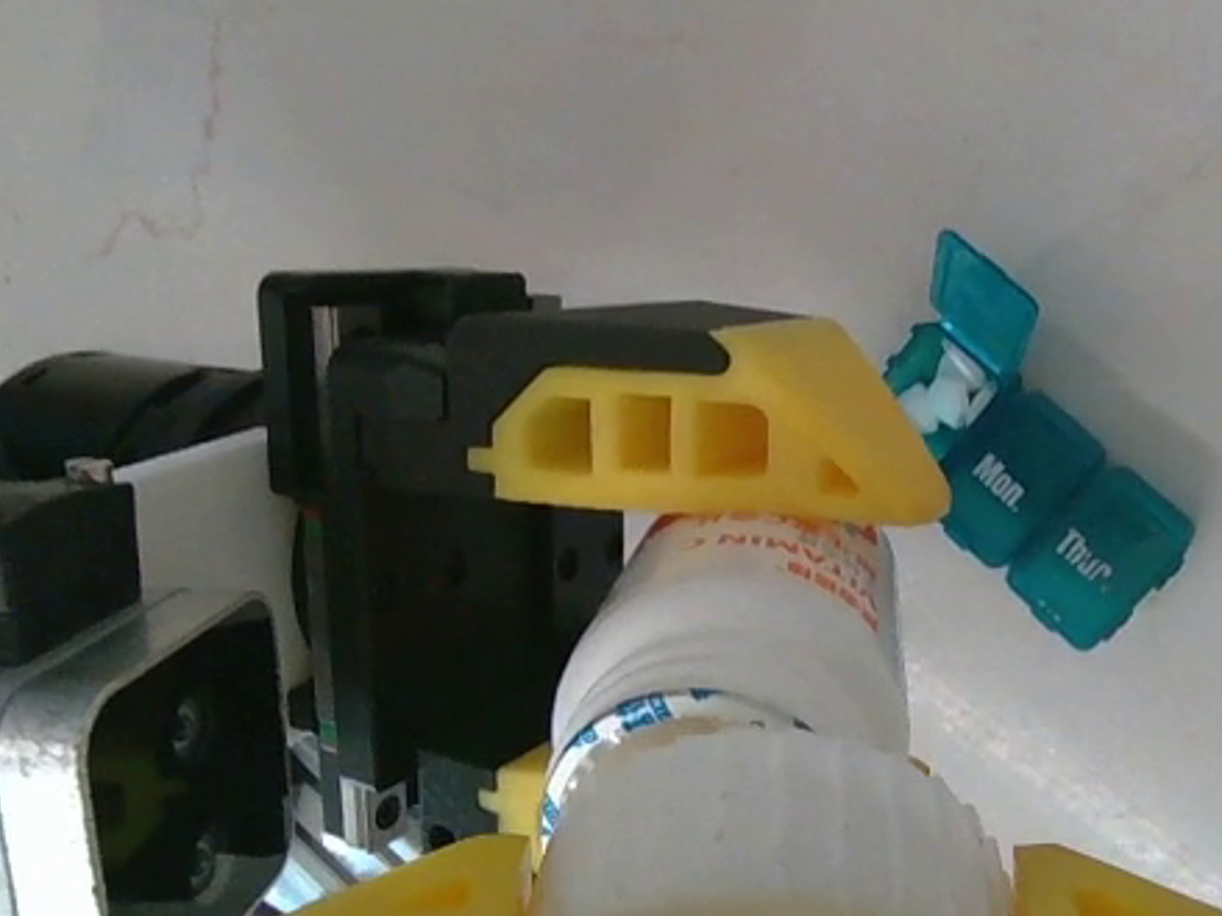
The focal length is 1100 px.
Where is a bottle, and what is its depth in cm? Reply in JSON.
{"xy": [739, 638], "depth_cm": 11.7}
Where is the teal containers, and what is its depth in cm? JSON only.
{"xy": [1048, 510], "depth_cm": 26.6}
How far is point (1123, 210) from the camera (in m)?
0.265
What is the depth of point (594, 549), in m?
0.209
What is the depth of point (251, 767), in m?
0.142
